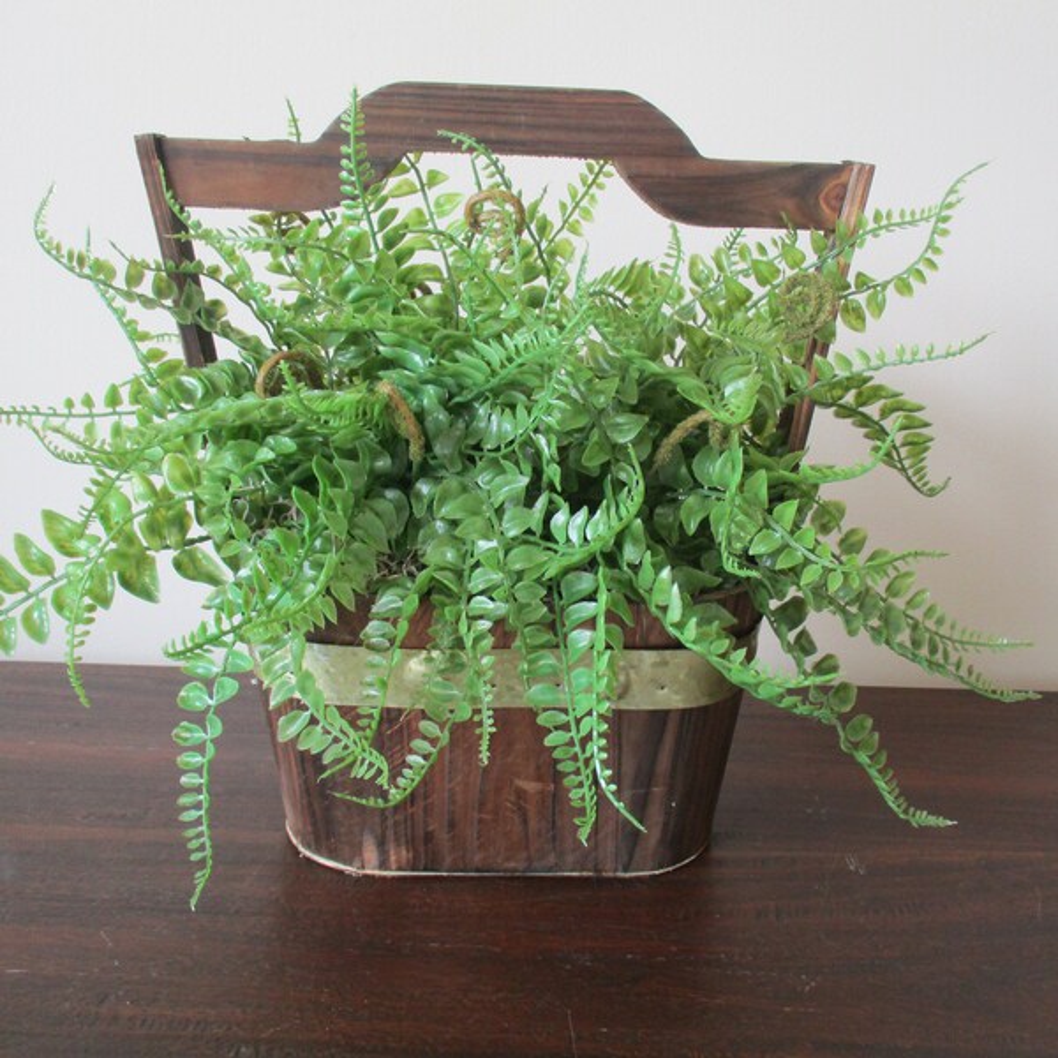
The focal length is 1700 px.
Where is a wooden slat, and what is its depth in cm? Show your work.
Pixel: (508, 136)
Endpoints: (143, 157), (868, 173)
Apparent size = √((868 - 143)² + (173 - 157)²) = 725 px
Physical size ≈ 31.3 cm
Depth = focal length × physical size / apparent size = 1700 × 31.3 / 725 = 73.4 cm
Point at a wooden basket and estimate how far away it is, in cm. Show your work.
Pixel: (522, 766)
Endpoints: (496, 89), (533, 866)
Apparent size = √((533 - 496)² + (866 - 89)²) = 778 px
Physical size ≈ 33.4 cm
Depth = focal length × physical size / apparent size = 1700 × 33.4 / 778 = 73.0 cm
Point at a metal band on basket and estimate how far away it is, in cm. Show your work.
Pixel: (633, 676)
Endpoints: (305, 665), (732, 686)
Apparent size = √((732 - 305)² + (686 - 665)²) = 428 px
Physical size ≈ 17.1 cm
Depth = focal length × physical size / apparent size = 1700 × 17.1 / 428 = 67.9 cm
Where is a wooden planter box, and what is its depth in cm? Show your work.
Pixel: (529, 783)
Endpoints: (286, 826), (727, 748)
Apparent size = √((727 - 286)² + (826 - 748)²) = 448 px
Physical size ≈ 18.8 cm
Depth = focal length × physical size / apparent size = 1700 × 18.8 / 448 = 71.3 cm
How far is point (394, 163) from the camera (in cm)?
73.3
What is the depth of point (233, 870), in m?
0.735
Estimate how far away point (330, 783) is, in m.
0.713
